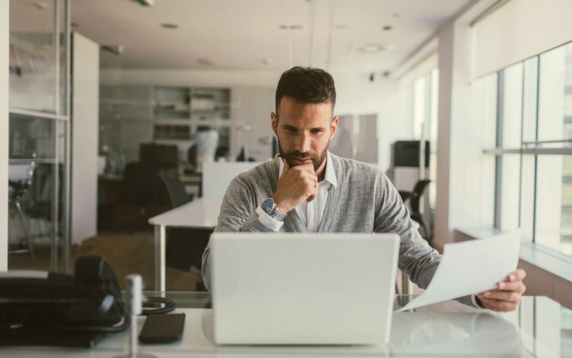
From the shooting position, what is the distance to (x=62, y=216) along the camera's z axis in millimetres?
4500

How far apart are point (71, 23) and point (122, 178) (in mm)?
2109

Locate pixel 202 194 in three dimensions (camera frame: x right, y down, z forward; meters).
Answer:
(-0.72, 0.14, 4.26)

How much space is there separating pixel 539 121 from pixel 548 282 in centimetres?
146

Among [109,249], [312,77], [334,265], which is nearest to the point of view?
[334,265]

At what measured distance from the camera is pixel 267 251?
734 mm

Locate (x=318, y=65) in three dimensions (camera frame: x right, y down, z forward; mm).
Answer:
(597, -2091, 9055)

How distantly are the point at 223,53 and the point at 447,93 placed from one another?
388cm

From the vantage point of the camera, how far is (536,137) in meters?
3.95

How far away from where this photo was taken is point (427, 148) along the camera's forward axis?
7055mm

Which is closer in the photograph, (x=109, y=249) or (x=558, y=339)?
(x=558, y=339)

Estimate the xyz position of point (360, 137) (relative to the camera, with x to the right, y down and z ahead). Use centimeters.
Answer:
(96, -53, 633)

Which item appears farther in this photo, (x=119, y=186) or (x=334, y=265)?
(x=119, y=186)

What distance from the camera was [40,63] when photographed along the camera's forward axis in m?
3.92

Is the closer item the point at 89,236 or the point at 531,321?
the point at 531,321

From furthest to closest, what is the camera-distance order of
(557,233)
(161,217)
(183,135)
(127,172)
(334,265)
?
(183,135) → (127,172) → (557,233) → (161,217) → (334,265)

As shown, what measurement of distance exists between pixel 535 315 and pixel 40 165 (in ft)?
12.9

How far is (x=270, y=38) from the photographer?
274 inches

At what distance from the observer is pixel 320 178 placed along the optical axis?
5.03 ft

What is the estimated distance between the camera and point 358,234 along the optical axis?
74 centimetres

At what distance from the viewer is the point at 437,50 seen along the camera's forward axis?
686 cm

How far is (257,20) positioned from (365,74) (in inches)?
170

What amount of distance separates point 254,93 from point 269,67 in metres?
0.62
